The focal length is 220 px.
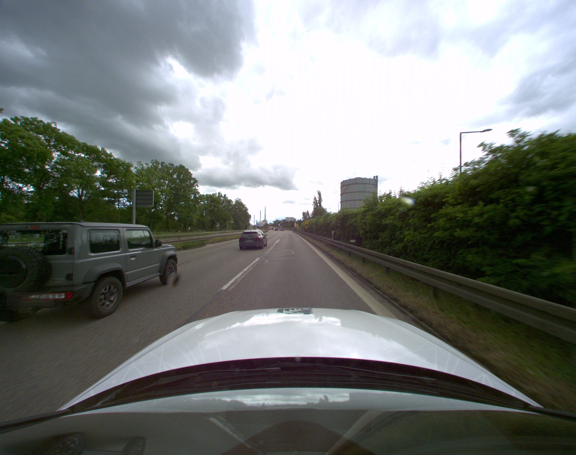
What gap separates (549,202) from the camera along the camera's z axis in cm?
278

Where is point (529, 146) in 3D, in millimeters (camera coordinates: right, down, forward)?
(3509, -1153, 3180)

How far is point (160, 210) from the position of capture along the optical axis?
4693 centimetres

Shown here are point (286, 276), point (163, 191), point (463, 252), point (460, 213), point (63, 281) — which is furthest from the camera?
point (163, 191)

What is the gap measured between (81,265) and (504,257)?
21.9 feet

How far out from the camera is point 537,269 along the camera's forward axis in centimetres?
256

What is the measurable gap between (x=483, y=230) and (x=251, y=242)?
41.4 ft

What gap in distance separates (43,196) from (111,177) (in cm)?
952

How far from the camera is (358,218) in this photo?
1019cm

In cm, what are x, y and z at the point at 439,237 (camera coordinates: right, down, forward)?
(319, 24, 467)

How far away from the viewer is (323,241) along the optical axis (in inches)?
716

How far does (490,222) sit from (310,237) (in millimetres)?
25381

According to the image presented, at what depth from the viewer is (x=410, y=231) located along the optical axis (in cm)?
584

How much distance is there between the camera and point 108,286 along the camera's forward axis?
3973mm

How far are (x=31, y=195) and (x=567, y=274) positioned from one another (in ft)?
125

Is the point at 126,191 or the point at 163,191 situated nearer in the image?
the point at 126,191

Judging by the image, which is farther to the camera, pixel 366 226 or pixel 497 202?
pixel 366 226

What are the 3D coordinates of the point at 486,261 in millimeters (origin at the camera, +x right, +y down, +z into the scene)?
(3259, 576, 3610)

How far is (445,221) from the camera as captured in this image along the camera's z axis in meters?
4.30

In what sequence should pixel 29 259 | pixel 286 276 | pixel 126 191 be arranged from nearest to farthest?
pixel 29 259 < pixel 286 276 < pixel 126 191

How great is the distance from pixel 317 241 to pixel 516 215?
1812 cm

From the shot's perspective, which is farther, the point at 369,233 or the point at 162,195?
the point at 162,195

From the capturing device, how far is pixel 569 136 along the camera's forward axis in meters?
2.82
